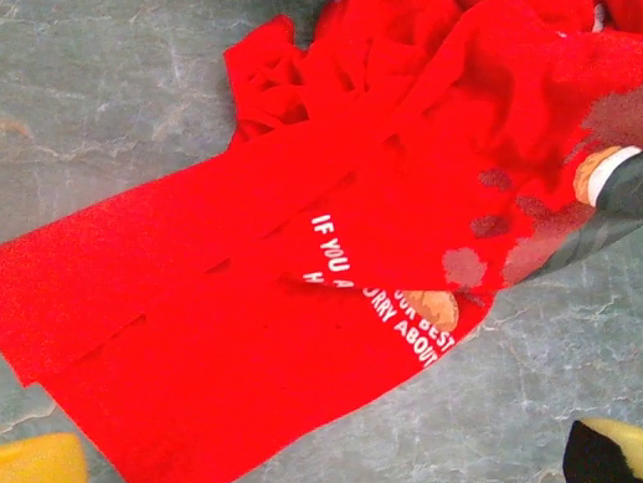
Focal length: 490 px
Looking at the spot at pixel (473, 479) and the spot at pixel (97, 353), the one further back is the spot at pixel (473, 479).
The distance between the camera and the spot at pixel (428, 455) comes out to 26 centimeters.
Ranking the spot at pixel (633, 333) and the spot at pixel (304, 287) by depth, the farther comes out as the spot at pixel (633, 333).
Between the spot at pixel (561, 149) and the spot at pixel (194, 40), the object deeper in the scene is the spot at pixel (194, 40).
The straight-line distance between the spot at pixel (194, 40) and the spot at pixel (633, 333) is 33 centimeters.
